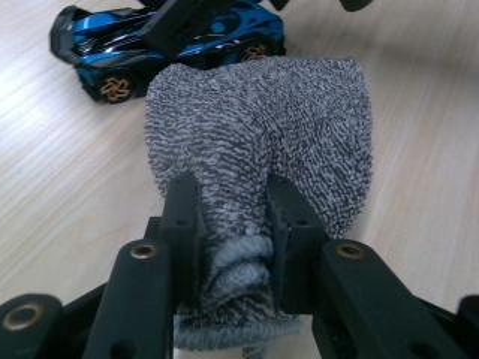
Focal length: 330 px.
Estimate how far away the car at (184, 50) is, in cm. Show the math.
True size ≈ 14.2 cm
Opposite edges: (56, 55), (284, 47)
Apparent size = √((284 - 56)² + (55 - 47)²) = 228 px
Distance = focal length · true size / apparent size = 330 · 14.2 / 228 = 20.6 cm
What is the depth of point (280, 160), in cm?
10.4
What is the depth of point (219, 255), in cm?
8.4
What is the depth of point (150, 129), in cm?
13.3
